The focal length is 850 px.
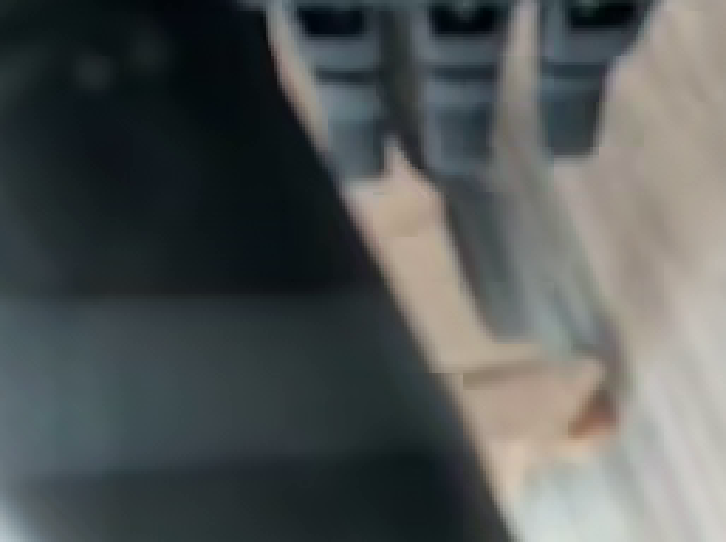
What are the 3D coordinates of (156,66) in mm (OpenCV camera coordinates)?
(-15, -15, 63)

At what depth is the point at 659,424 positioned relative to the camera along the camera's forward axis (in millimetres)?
1038

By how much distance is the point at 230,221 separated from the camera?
0.069 metres

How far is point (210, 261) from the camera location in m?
0.069

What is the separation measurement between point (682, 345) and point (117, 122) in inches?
39.42

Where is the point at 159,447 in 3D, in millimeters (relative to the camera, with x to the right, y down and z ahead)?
(-16, 14, 73)

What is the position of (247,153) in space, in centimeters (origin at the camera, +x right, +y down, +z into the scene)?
(-0.9, -1.0, 6.9)

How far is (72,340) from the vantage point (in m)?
0.068

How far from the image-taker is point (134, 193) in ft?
0.215

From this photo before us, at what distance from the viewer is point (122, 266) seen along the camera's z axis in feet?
0.220

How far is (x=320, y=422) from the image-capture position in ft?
0.252

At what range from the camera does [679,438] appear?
1.004 metres

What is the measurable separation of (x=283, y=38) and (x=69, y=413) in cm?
9.7

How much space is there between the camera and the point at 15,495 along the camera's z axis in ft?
0.244
